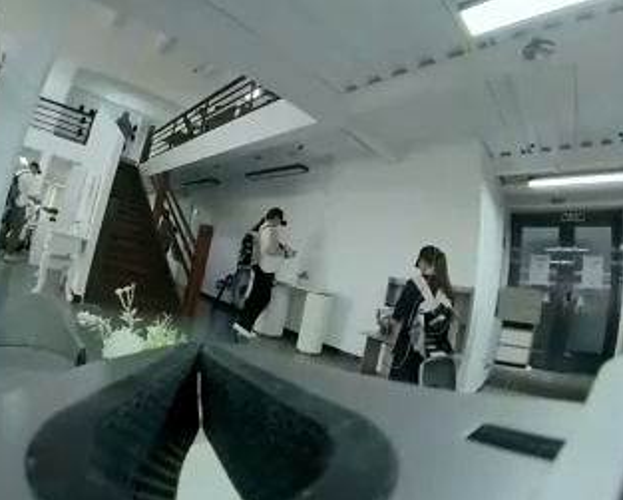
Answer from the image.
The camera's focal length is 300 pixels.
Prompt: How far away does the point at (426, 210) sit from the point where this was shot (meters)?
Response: 3.297m

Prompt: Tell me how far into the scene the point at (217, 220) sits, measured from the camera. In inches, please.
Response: 194.9in

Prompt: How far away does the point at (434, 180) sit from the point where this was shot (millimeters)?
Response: 3291mm

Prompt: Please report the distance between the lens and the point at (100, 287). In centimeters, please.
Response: 290.1cm

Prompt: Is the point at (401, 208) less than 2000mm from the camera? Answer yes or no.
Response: no

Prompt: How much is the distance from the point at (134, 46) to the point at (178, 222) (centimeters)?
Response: 336.8cm

